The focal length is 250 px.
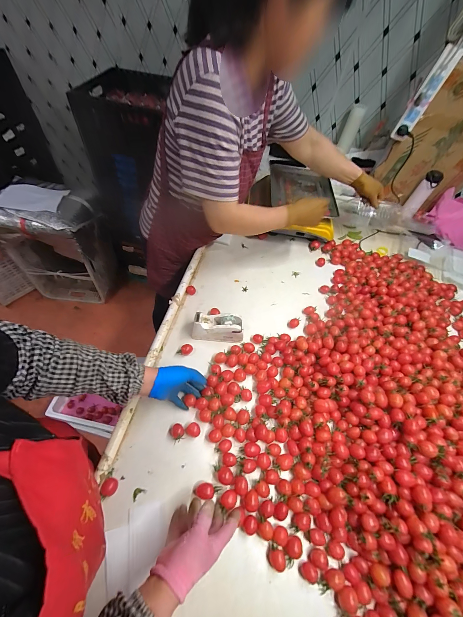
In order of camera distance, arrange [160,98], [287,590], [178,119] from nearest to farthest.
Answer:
[287,590] < [178,119] < [160,98]

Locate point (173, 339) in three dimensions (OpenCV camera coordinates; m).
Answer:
(-0.166, 0.090, 0.671)

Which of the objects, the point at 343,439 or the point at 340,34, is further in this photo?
the point at 340,34

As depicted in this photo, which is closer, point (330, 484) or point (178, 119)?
point (330, 484)

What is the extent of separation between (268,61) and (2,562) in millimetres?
889

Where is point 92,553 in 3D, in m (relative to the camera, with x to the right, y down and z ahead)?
(-0.171, 0.300, 0.266)

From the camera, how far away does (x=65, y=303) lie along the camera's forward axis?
1.65 m

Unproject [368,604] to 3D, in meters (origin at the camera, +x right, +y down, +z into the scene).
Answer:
(0.236, 0.516, 0.400)

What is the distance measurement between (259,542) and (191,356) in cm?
41.6

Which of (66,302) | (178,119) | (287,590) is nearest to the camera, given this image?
(287,590)

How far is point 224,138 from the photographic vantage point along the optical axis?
1.834ft

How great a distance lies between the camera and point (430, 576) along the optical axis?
394 mm

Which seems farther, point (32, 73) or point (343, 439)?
point (32, 73)

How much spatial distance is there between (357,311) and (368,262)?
11.23 inches

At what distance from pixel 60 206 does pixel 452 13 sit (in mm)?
1700

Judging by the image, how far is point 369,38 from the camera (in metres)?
1.04

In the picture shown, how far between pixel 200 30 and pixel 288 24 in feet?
0.65

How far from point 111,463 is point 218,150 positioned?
70.5 cm

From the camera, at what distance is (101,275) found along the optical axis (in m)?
1.45

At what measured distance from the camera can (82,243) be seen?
4.408 ft

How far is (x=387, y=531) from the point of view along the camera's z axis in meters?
0.44

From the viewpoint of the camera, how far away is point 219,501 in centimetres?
45.1

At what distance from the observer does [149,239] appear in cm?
84.3
